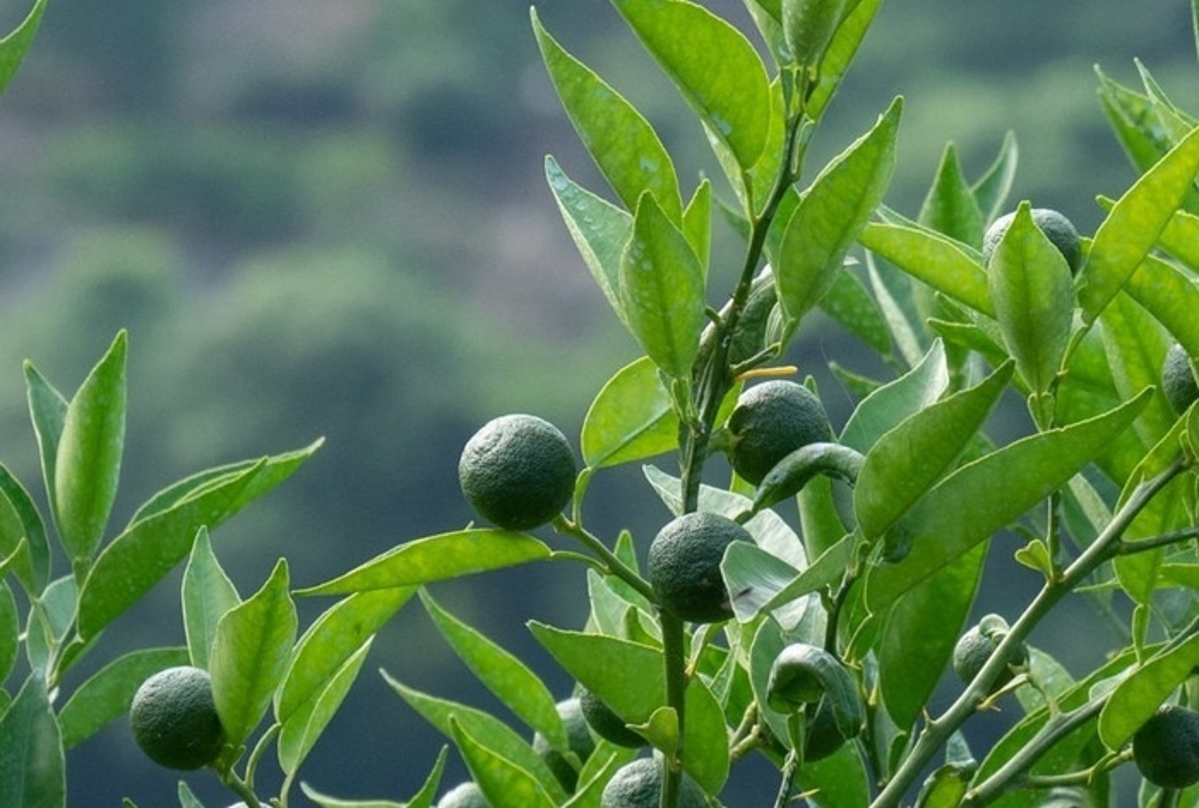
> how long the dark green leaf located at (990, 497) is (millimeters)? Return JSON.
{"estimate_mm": 90}
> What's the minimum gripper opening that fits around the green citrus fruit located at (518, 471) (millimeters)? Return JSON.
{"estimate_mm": 33}
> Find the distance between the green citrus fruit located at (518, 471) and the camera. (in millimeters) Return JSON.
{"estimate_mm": 839}
